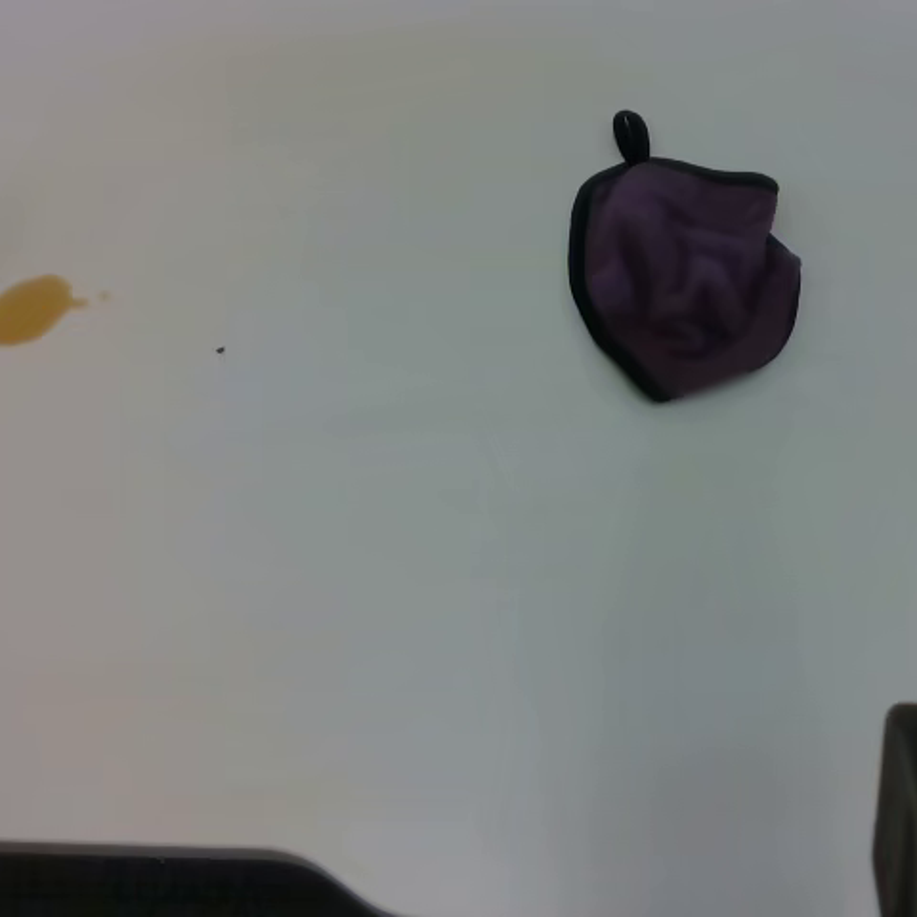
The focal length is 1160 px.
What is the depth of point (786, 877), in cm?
46.1
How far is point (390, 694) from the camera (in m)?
0.49
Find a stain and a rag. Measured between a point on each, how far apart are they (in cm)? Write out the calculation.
Stain: at (29, 308), depth ≈ 59.4 cm
Rag: at (686, 277), depth ≈ 59.6 cm
Gap in the image plane ≈ 33.4 cm
Depth gap = 59.6 − 59.4 = 0.2 cm
Distance = √(gap in the image plane² + depth gap²) = √(33.4² + 0.2²) = 33.4 cm
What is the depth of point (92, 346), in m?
0.58
